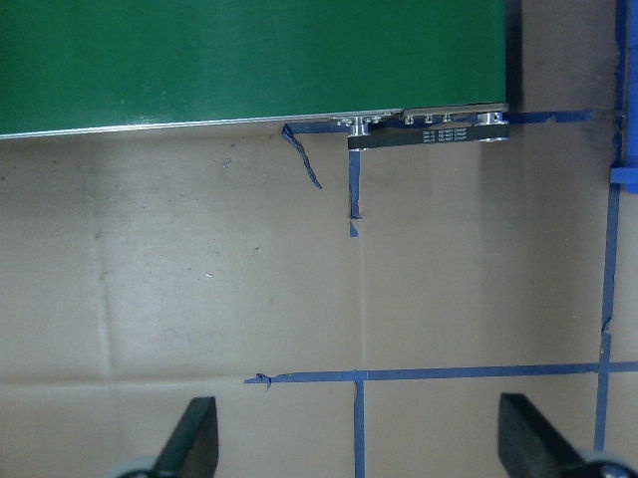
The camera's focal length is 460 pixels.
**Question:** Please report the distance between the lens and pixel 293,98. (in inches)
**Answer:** 13.8 in.

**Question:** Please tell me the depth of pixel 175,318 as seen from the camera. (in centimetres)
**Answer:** 45.2 cm.

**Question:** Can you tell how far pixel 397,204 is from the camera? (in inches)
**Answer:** 17.0 in.

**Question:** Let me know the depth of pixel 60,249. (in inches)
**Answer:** 17.5 in.

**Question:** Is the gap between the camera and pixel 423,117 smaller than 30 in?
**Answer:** Yes.

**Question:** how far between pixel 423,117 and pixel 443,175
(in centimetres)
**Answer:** 9.1 cm.

